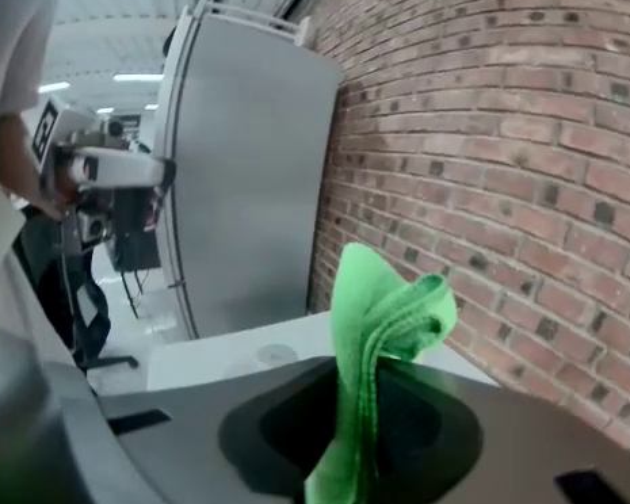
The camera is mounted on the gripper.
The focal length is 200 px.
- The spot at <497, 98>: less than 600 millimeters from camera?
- Yes
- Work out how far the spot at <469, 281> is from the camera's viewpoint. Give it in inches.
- 14.4 inches
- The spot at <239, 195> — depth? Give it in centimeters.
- 65.5 centimeters
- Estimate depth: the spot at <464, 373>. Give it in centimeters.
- 33.5 centimeters
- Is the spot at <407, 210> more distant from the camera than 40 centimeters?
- Yes
